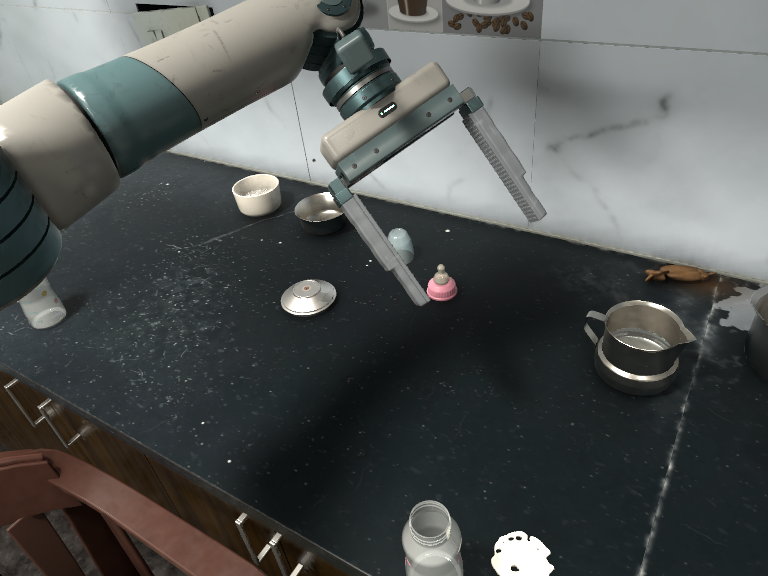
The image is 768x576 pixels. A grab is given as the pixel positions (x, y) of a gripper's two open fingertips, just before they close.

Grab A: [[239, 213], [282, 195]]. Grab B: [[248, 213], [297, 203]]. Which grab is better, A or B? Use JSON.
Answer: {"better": "A", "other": "finger_hits_object"}

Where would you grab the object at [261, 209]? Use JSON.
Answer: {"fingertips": [[236, 212], [285, 201]]}

